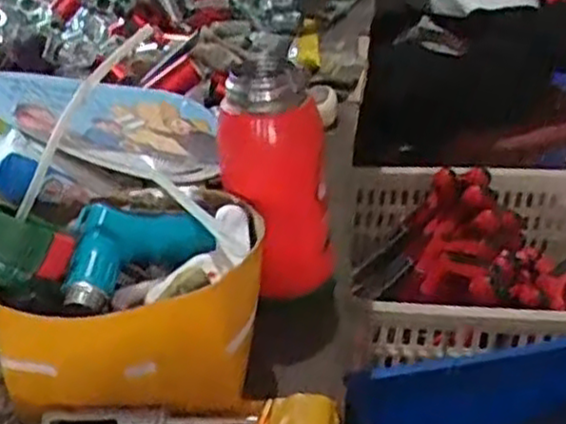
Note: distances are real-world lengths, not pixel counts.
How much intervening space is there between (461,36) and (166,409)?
1.707 m

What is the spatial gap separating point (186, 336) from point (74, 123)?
0.801ft

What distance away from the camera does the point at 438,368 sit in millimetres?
946

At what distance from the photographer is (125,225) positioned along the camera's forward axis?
49.3cm

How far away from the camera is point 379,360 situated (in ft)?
3.667

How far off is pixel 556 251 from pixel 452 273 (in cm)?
41.7

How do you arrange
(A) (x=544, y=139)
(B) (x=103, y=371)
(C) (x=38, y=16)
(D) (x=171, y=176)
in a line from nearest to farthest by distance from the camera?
(B) (x=103, y=371)
(D) (x=171, y=176)
(C) (x=38, y=16)
(A) (x=544, y=139)

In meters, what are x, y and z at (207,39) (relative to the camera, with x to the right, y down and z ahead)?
(-0.093, -0.213, 0.923)

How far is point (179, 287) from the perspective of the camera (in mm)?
455

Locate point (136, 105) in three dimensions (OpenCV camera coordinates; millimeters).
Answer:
(-143, -104, 726)

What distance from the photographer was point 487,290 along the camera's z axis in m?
1.241

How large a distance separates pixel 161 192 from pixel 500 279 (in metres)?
0.859

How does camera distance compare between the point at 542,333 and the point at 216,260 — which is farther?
the point at 542,333

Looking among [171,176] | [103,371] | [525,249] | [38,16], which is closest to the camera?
[103,371]

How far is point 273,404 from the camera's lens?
19.42 inches

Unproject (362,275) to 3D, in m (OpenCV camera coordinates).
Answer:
(0.159, 0.126, 1.504)

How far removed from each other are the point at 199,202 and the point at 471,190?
2.999ft

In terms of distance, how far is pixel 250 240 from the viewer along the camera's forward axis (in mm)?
515

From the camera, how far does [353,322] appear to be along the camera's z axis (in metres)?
1.095

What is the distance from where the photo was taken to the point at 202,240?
506 mm

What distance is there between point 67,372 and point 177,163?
21.0cm

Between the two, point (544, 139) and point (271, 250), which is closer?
point (271, 250)

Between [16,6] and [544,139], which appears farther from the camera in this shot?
[544,139]
